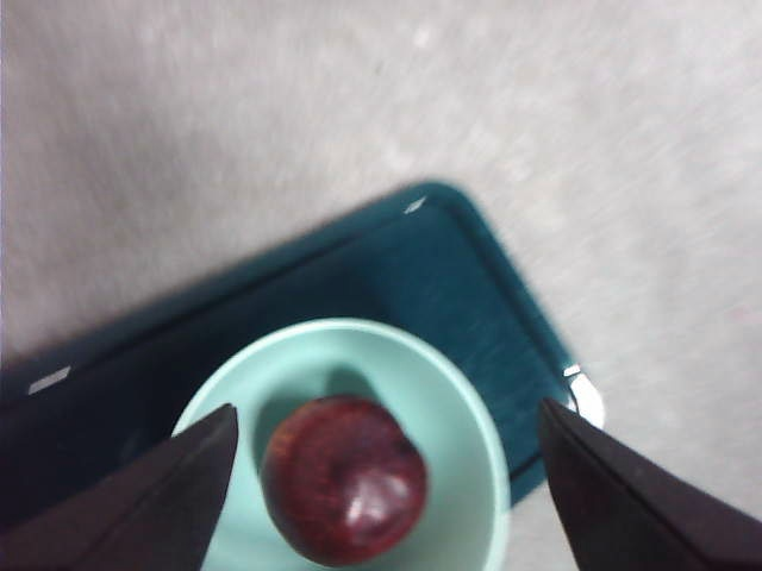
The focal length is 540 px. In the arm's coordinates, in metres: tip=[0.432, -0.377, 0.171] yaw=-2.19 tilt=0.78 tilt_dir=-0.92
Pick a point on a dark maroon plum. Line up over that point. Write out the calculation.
Dark maroon plum: pixel (343, 479)
Going straight down, the gripper lands at: (330, 447)
Error right in the image ≈ 0.004 m
Error up in the image ≈ -0.011 m
Image right, in the arm's axes = (cos(yaw), sin(yaw)) = (cos(-2.19), sin(-2.19)) = (-0.580, -0.814)
Image up, in the arm's axes = (-sin(yaw), cos(yaw)) = (0.814, -0.580)
Move = error right * image right + error up * image up = 0.004 * (-0.580, -0.814) + (-0.011) * (0.814, -0.580) = (-0.011, 0.003) m
Target = tip + move = (0.432, -0.377) + (-0.011, 0.003) = (0.421, -0.374) m
Length of the move = sqrt((-0.011)^2 + 0.003^2) = 0.011 m
Lined up before the move (within 0.02 m)? 0.011 < 0.02, so yes
